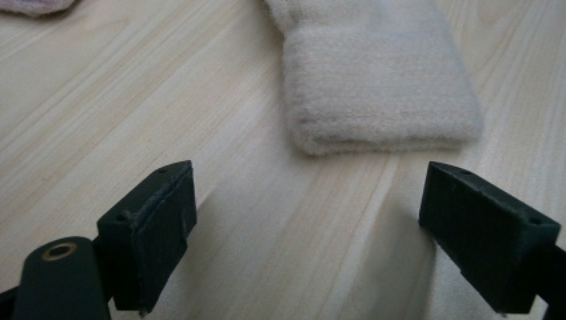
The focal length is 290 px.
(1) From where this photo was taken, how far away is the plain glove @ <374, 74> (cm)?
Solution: 10.9 centimeters
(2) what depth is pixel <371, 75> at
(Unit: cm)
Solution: 10.8 centimeters
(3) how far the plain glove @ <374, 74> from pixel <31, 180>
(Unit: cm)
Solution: 13.7 centimeters
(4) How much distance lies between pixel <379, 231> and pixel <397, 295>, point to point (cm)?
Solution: 2.1 centimeters
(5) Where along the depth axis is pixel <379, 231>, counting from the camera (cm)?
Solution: 10.2 centimeters
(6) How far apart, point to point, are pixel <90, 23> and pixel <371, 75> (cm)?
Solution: 15.0 centimeters
